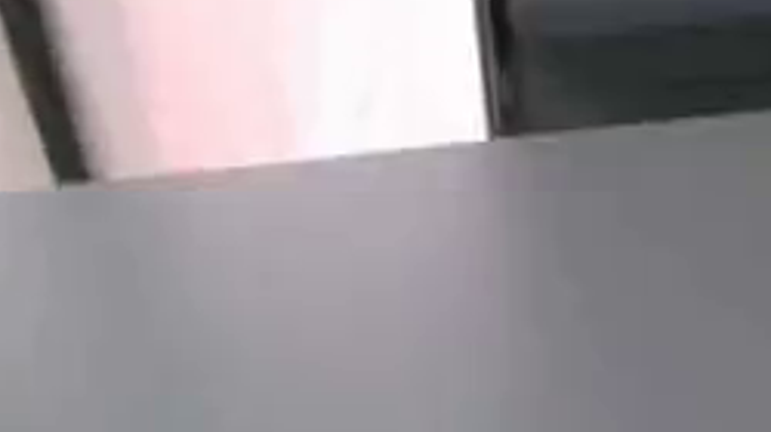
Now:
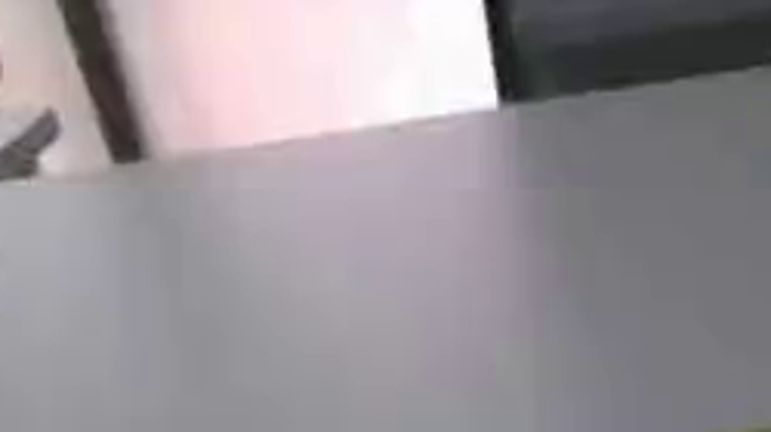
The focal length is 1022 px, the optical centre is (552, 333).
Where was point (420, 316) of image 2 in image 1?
out of view
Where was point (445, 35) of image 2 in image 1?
[419, 11]
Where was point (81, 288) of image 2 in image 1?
out of view
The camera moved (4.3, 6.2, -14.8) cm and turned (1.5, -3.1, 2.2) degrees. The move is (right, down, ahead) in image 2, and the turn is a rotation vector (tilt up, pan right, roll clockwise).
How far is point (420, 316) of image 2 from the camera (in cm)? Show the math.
Same point in image 1: out of view, so can't triangulate
Depth ~ 40.5 cm
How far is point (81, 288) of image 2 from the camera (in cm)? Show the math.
Same point in image 1: out of view, so can't triangulate
Depth ~ 47.8 cm
